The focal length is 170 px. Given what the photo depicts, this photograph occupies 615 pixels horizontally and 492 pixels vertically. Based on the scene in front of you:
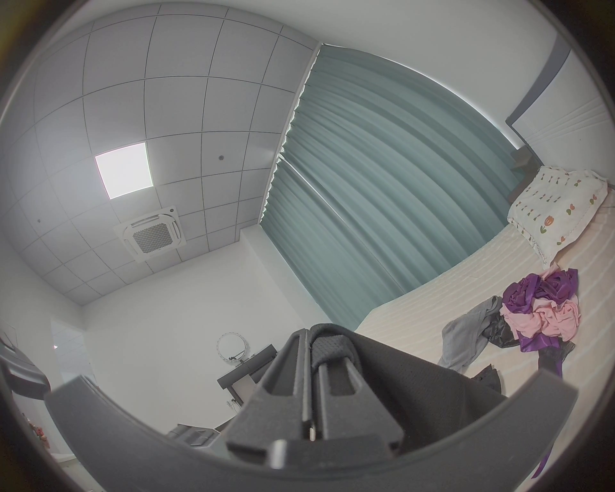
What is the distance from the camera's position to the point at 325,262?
2477 mm

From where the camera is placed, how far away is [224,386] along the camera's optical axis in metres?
1.729

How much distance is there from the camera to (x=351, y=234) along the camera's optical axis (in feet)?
6.502

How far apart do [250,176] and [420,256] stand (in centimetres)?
253.5

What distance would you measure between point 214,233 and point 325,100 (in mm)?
2795

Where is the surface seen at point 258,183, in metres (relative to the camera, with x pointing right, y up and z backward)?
(-0.825, 1.058, -2.644)

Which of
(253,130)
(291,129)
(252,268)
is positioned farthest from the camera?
(252,268)

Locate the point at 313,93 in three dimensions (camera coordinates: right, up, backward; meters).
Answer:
(0.074, 1.867, -1.577)

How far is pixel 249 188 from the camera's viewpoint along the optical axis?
8.547 ft

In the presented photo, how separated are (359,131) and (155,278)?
3.970m

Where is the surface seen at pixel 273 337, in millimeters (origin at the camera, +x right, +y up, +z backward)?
(-595, -1612, -2675)

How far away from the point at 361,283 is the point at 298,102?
8.437 feet

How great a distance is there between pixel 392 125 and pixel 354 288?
78.07 inches

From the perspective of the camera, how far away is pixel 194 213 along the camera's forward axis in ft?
7.285

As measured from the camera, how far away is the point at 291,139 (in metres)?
2.102

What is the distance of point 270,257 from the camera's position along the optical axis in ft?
10.585

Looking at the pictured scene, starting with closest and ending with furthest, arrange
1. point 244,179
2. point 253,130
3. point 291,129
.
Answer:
1. point 253,130
2. point 291,129
3. point 244,179

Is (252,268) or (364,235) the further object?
(252,268)

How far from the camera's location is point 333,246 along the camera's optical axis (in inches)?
88.85

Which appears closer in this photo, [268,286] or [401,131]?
[401,131]

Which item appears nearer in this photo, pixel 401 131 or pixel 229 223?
pixel 401 131

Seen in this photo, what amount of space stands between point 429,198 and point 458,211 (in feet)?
0.918

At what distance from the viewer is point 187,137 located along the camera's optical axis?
4.391 ft
